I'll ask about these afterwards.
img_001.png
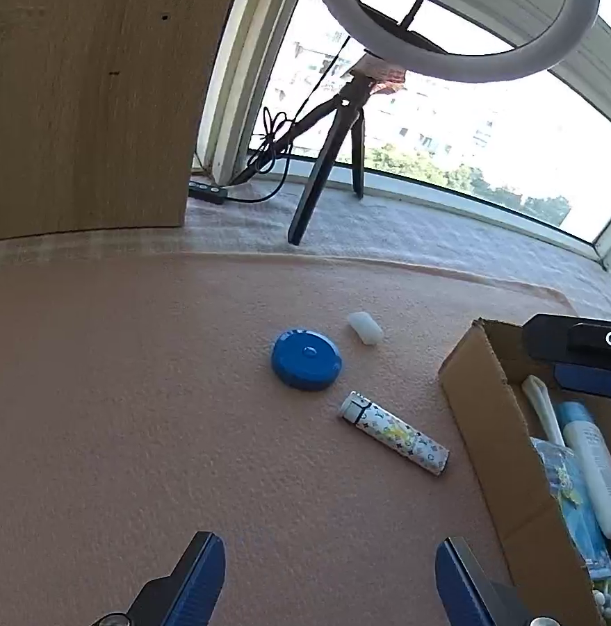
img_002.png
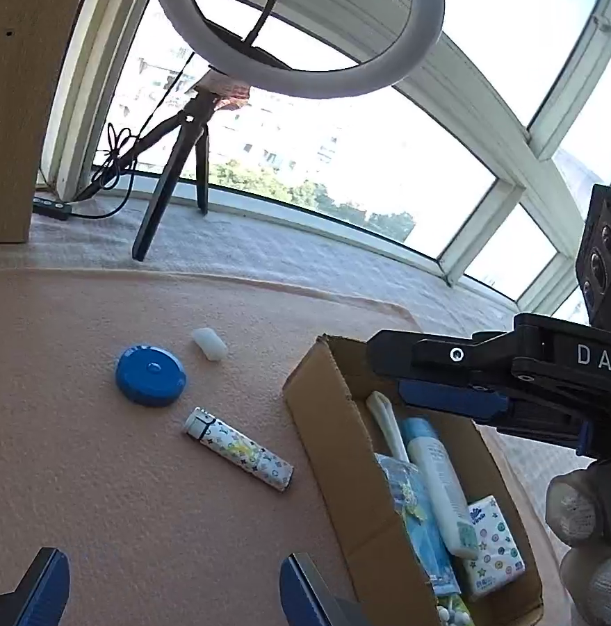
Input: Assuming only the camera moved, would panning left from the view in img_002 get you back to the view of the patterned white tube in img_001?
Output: Yes.
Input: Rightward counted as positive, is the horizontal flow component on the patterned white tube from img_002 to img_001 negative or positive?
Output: Positive.
